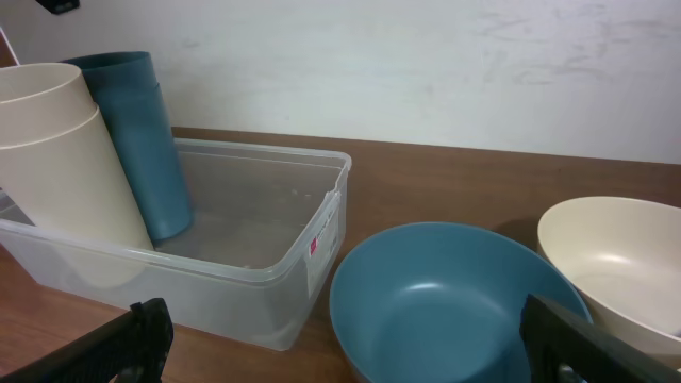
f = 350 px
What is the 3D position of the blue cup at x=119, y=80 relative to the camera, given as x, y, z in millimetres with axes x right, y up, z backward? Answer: (-196, 99, -308)
